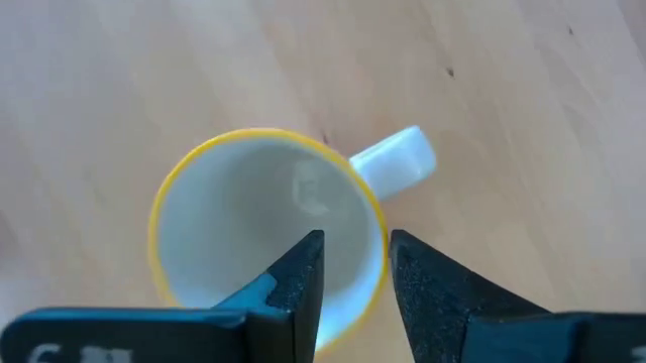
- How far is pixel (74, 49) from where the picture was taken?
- Approximately 22.4 cm
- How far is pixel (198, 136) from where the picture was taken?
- Approximately 22.2 cm
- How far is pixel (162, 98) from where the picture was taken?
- Approximately 22.1 cm
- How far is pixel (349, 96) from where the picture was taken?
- Approximately 20.8 cm
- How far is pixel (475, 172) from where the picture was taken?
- Approximately 20.6 cm
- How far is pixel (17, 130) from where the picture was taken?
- Approximately 23.6 cm
